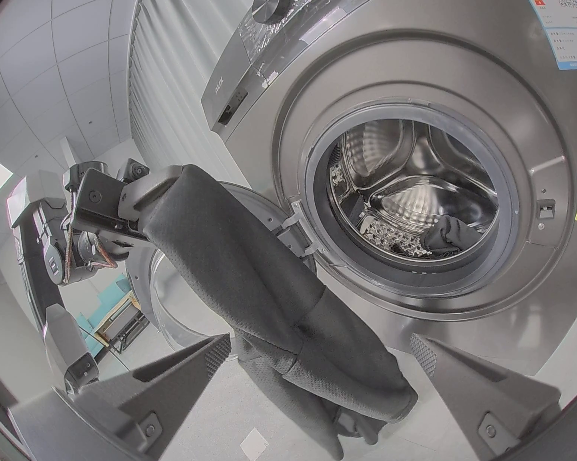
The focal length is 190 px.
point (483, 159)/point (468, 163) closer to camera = point (483, 159)
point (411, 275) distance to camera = 33.3 centimetres
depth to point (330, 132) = 23.6 centimetres
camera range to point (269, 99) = 26.2 centimetres
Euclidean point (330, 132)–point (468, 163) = 37.3 centimetres
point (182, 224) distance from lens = 10.8 centimetres
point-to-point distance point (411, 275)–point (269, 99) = 40.5 centimetres
